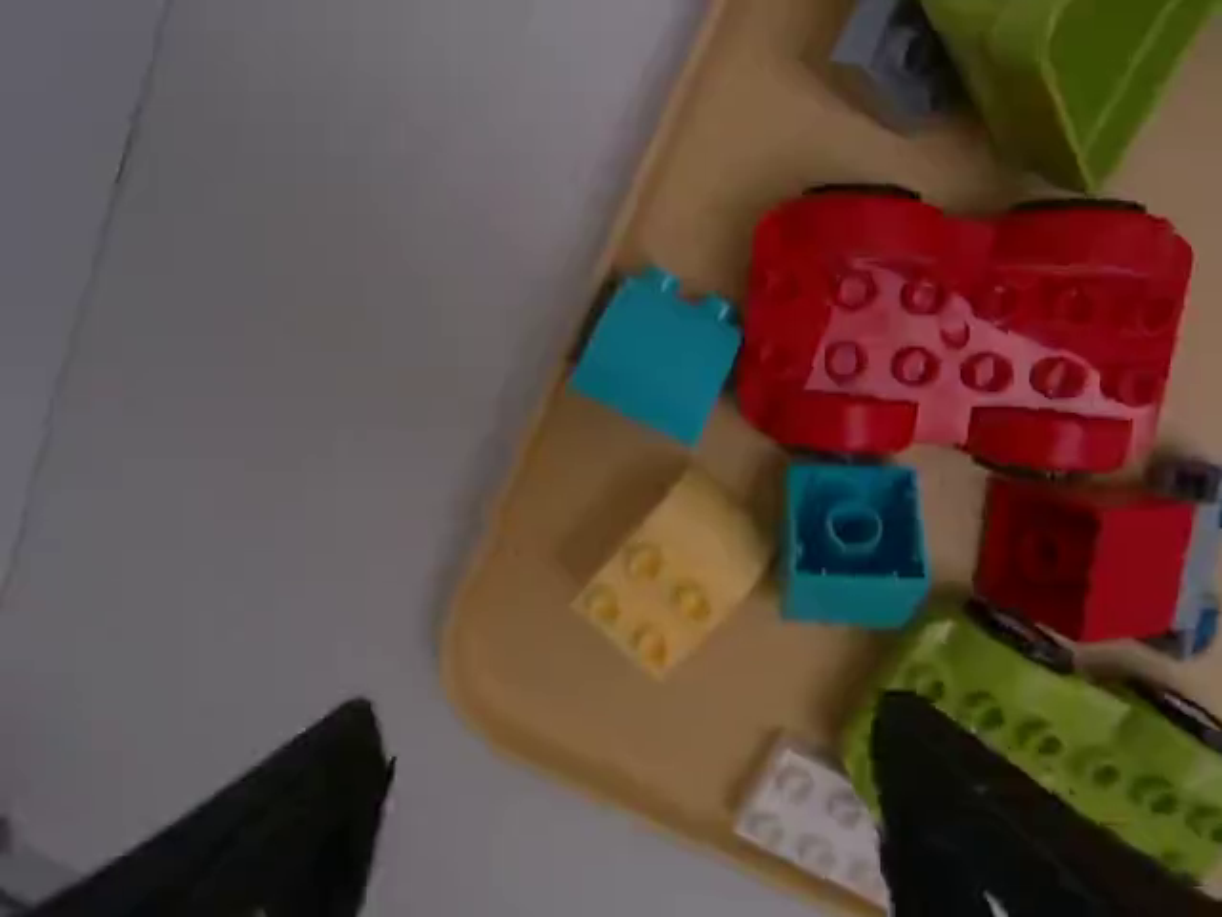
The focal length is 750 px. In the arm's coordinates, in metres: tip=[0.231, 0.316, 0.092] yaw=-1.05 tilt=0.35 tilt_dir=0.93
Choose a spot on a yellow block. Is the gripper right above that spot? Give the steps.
Yellow block: at (673, 575)
Spot straight below the gripper: (685, 545)
Offset right in the picture ~ -0.003 m
Offset up in the picture ~ -0.007 m
Picture right, in the arm's axes = (cos(yaw), sin(yaw)) = (cos(-1.05), sin(-1.05)) = (0.498, -0.867)
Picture up, in the arm's axes = (-sin(yaw), cos(yaw)) = (0.867, 0.498)
Move = offset right * picture right + offset up * picture up = -0.003 * (0.498, -0.867) + (-0.007) * (0.867, 0.498) = (-0.008, -0.001) m
Target = tip + move = (0.231, 0.316) + (-0.008, -0.001) = (0.223, 0.315) m
Distance to move = sqrt((-0.008)**2 + (-0.001)**2) = 0.008 m
Lined up (within 0.02 m)? 0.008 < 0.02, so yes
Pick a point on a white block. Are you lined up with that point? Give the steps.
White block: at (812, 824)
Spot straight below the gripper: (685, 545)
Offset right in the picture ~ 0.036 m
Offset up in the picture ~ -0.085 m
Picture right, in the arm's axes = (cos(yaw), sin(yaw)) = (cos(-1.05), sin(-1.05)) = (0.498, -0.867)
Picture up, in the arm's axes = (-sin(yaw), cos(yaw)) = (0.867, 0.498)
Move = offset right * picture right + offset up * picture up = 0.036 * (0.498, -0.867) + (-0.085) * (0.867, 0.498) = (-0.056, -0.074) m
Target = tip + move = (0.231, 0.316) + (-0.056, -0.074) = (0.175, 0.242) m
Distance to move = sqrt((-0.056)**2 + (-0.074)**2) = 0.093 m
Lined up (within 0.02 m)? 0.093 >= 0.02, so no
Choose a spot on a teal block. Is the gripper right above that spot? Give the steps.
Teal block: at (854, 545)
Spot straight below the gripper: (685, 545)
Offset right in the picture ~ 0.041 m
Offset up in the picture ~ 0.003 m
Picture right, in the arm's axes = (cos(yaw), sin(yaw)) = (cos(-1.05), sin(-1.05)) = (0.498, -0.867)
Picture up, in the arm's axes = (-sin(yaw), cos(yaw)) = (0.867, 0.498)
Move = offset right * picture right + offset up * picture up = 0.041 * (0.498, -0.867) + 0.003 * (0.867, 0.498) = (0.023, -0.034) m
Target = tip + move = (0.231, 0.316) + (0.023, -0.034) = (0.254, 0.282) m
Distance to move = sqrt(0.023**2 + (-0.034)**2) = 0.041 m
Lined up (within 0.02 m)? 0.041 >= 0.02, so no
